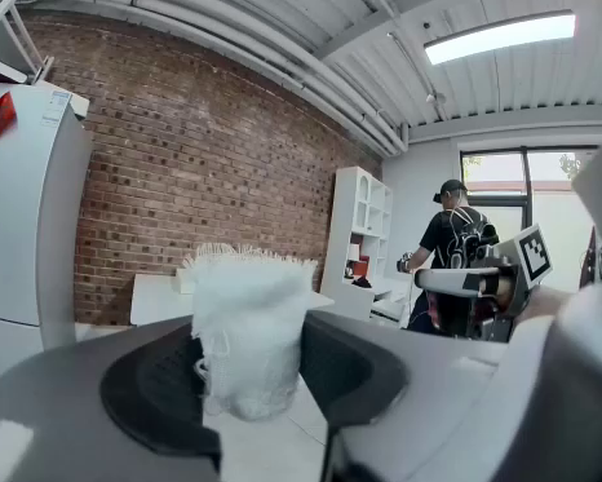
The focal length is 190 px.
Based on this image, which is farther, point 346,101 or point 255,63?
point 346,101

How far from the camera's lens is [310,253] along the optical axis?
2079 millimetres

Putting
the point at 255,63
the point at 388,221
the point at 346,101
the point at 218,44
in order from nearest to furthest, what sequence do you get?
the point at 218,44, the point at 255,63, the point at 346,101, the point at 388,221

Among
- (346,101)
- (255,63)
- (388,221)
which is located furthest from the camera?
(388,221)

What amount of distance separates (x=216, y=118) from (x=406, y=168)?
2819 mm

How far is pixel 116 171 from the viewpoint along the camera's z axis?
0.79 meters

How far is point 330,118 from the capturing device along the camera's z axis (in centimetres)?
211.7

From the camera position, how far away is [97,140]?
0.67 metres

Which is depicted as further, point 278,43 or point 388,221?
point 388,221

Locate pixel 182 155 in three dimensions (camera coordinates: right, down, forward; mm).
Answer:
(-776, -571, 1069)

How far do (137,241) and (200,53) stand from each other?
153.2 cm

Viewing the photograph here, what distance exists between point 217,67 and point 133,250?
1545 millimetres

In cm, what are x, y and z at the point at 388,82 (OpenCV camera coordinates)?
(112.7, -180.8, 185.6)

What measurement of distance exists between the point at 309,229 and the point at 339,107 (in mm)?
1407

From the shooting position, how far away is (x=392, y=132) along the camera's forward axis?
7.485ft

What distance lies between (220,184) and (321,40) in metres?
1.74

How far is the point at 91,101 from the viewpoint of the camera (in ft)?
1.86

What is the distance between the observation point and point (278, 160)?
1.64 m

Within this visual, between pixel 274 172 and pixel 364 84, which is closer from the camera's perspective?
pixel 274 172

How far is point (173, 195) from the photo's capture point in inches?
42.20

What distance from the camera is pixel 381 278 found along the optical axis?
2.66 m

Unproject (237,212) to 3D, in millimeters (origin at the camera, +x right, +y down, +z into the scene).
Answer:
(-485, -216, 1422)

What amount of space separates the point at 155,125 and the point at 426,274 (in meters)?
1.49
